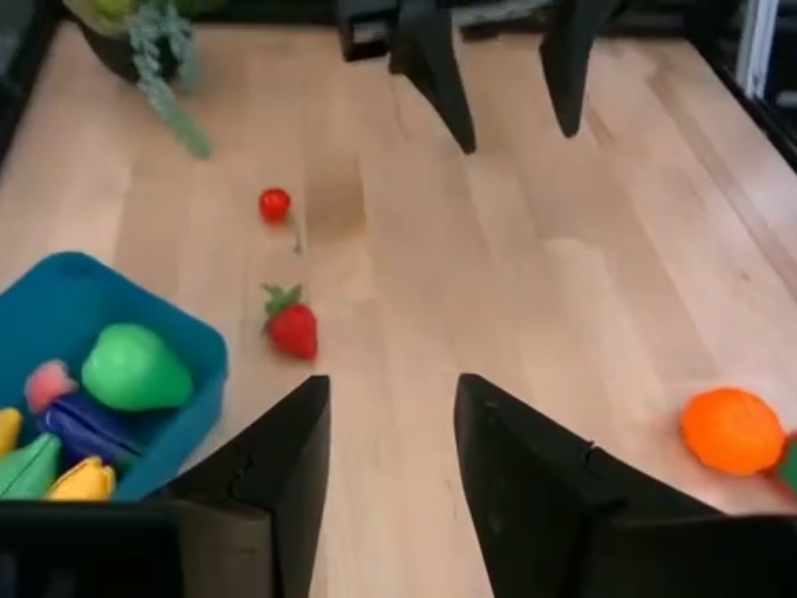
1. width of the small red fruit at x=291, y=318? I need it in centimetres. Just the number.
3.1
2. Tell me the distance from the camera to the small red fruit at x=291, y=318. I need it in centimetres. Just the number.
33.6
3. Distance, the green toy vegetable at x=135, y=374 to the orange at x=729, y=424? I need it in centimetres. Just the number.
33.9
